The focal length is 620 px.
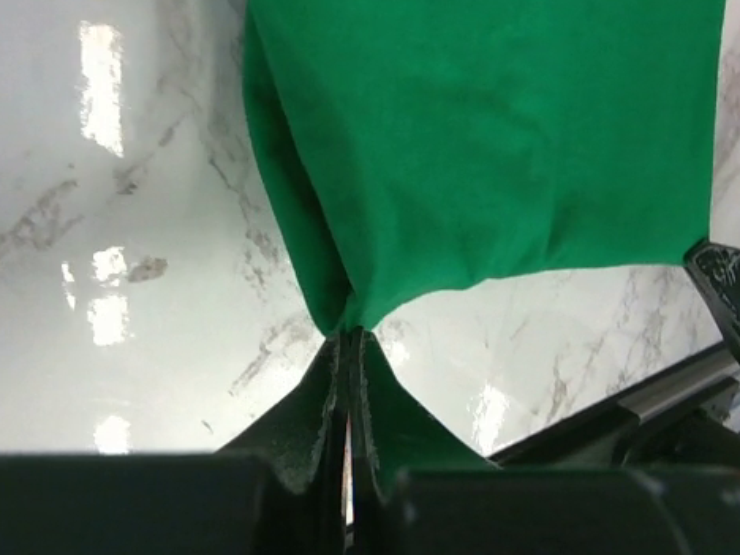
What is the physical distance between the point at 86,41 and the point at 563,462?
1.204 ft

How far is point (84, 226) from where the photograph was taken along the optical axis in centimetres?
15.0

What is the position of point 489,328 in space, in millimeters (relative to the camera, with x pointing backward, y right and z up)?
(-285, 54, -23)

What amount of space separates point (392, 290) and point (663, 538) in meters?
0.140

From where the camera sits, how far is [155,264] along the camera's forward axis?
0.548ft

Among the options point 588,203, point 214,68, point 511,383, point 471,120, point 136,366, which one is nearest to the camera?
point 214,68

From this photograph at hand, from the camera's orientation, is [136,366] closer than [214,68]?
No

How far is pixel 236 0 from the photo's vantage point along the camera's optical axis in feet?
0.498

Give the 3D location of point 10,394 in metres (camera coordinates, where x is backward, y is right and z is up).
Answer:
(-0.155, -0.092, -0.030)

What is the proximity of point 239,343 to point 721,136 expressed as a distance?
1.024ft

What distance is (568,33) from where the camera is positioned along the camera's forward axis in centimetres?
22.0

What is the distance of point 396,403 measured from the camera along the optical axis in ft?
0.326

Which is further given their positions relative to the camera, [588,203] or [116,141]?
[588,203]

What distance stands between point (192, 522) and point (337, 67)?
0.147 metres

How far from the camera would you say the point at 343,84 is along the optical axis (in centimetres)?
16.4

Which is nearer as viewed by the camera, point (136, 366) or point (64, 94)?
point (64, 94)

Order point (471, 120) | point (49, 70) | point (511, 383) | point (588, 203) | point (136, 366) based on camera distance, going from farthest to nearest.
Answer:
point (511, 383)
point (588, 203)
point (471, 120)
point (136, 366)
point (49, 70)

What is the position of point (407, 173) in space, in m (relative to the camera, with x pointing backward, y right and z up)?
(-0.180, 0.011, 0.030)

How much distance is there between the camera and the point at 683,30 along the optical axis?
0.822 feet

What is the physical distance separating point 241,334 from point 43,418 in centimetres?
6.0

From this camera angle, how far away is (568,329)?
0.334 metres

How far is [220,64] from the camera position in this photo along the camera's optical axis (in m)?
0.156
